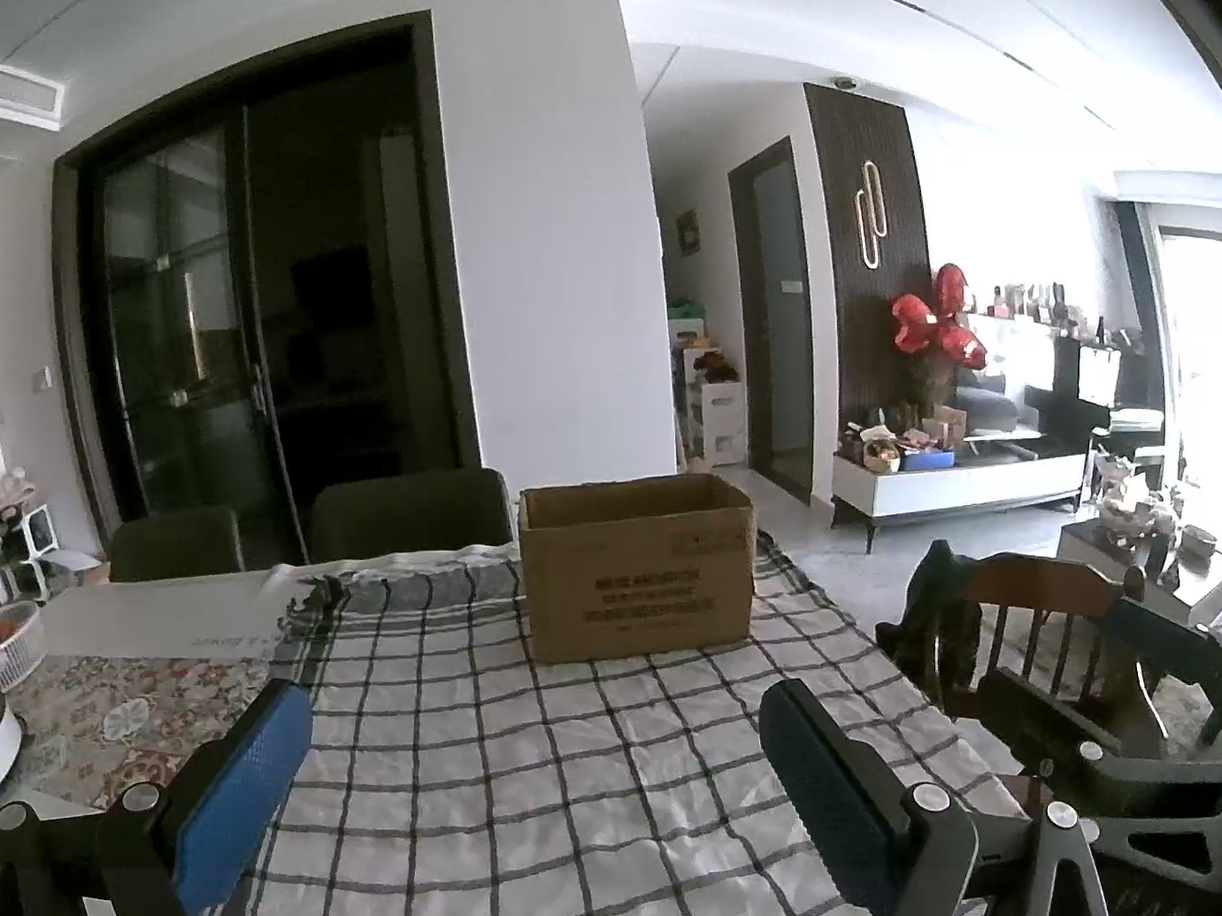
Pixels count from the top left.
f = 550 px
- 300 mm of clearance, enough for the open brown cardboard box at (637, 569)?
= Yes.
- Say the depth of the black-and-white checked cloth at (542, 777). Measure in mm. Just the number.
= 405
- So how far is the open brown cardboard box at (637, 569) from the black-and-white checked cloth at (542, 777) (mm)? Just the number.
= 211
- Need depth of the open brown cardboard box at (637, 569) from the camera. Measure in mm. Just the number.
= 508
